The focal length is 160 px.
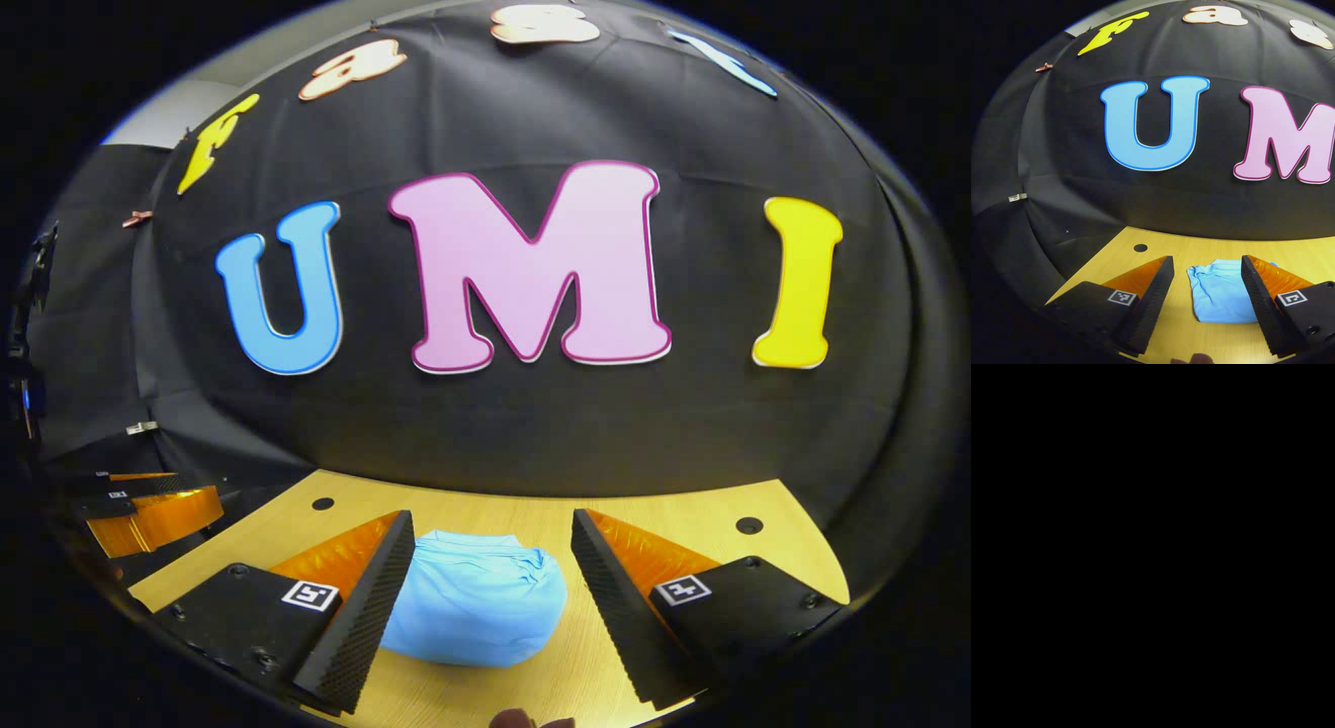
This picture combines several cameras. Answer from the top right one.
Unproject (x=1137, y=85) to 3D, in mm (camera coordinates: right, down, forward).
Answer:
(-73, -321, 407)

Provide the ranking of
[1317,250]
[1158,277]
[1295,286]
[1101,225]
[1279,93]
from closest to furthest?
[1295,286], [1158,277], [1279,93], [1317,250], [1101,225]

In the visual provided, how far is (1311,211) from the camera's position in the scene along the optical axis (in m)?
0.340

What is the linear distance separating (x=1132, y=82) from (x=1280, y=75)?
439 mm

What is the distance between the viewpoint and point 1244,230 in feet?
1.594

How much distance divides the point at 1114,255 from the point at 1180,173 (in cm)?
41.0

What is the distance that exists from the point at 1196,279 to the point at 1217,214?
255 millimetres

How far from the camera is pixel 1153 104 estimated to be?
1.351 ft

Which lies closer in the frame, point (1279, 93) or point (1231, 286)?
point (1279, 93)

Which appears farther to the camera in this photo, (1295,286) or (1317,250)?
(1317,250)

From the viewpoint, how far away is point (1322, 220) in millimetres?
328

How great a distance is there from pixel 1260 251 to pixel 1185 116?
58.2 centimetres

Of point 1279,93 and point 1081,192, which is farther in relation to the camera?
point 1081,192

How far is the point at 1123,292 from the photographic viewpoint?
0.252 feet

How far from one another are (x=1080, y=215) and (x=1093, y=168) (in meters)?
0.275

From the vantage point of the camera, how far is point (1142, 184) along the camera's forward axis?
1.745 ft

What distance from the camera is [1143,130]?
1.460 ft

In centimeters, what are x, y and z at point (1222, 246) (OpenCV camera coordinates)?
(24.5, 28.4, 52.6)

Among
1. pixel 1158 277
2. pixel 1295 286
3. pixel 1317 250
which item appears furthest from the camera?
pixel 1317 250

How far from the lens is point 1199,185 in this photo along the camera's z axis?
0.460 m

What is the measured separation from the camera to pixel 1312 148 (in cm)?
27.8

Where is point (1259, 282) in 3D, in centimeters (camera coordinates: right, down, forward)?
(6.3, 7.8, 6.9)

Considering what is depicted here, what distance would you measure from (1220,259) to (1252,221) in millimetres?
187
